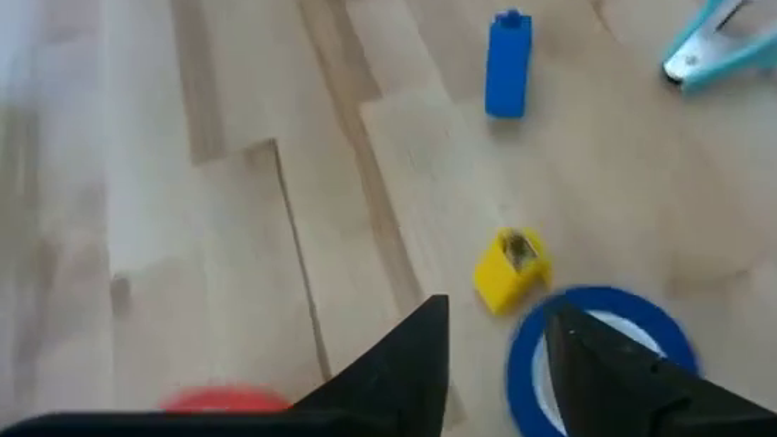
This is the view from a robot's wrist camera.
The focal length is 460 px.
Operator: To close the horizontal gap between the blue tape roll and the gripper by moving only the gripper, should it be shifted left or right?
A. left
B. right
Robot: B.
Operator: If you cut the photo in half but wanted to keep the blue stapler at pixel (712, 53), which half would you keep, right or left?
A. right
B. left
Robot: A.
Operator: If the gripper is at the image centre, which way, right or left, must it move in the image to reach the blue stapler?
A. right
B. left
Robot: A.
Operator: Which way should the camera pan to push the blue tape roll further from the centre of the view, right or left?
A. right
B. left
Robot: B.
